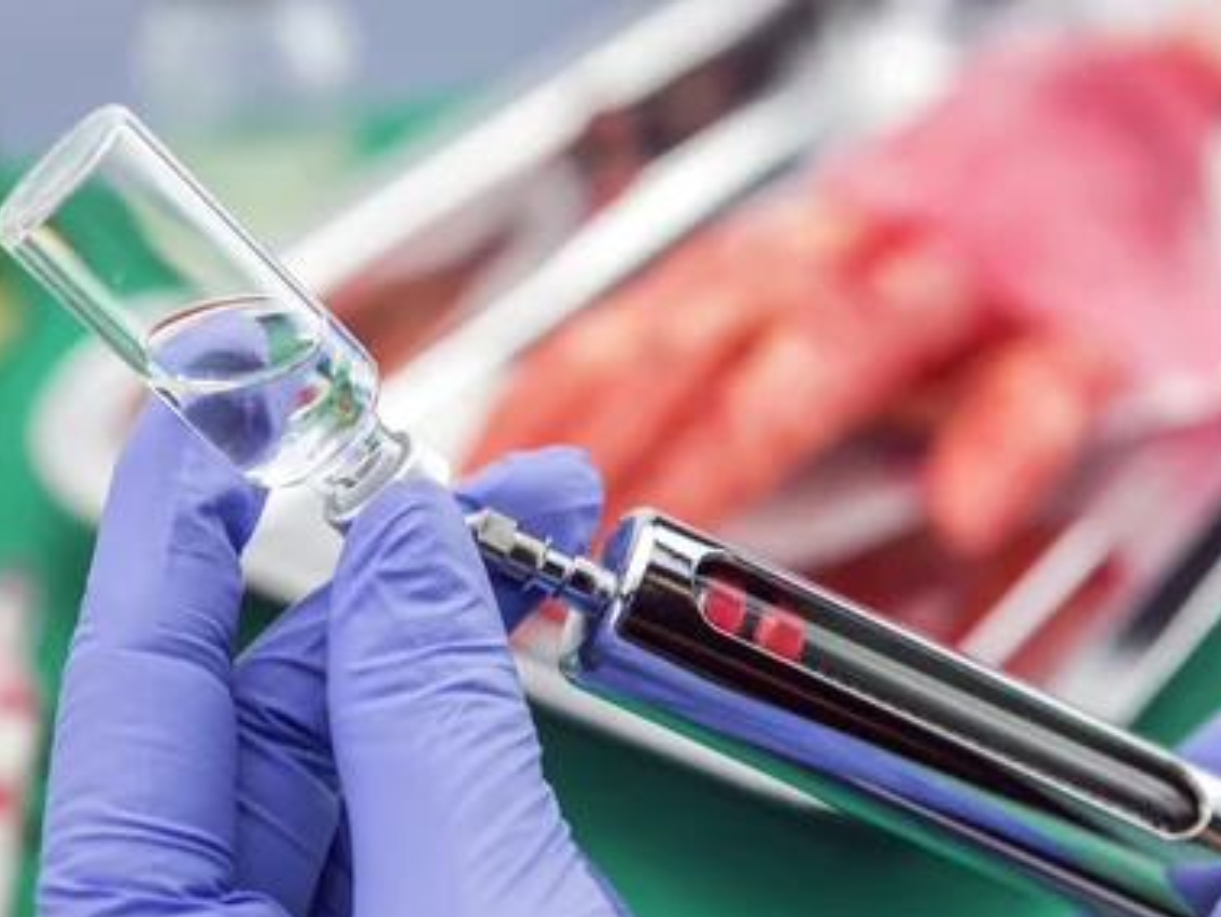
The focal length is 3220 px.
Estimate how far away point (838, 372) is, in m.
0.576
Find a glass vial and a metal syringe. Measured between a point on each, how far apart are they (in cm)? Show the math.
Glass vial: at (205, 314), depth: about 36.7 cm
Metal syringe: at (941, 744), depth: about 39.1 cm
Difference in the image plane: about 10.0 cm
Depth difference = 39.1 - 36.7 = 2.4 cm
Total distance = sqrt(difference in the image plane^2 + depth difference^2) = sqrt(10.0^2 + 2.4^2) = 10.3 cm
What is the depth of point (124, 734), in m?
0.384
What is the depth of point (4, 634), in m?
0.553
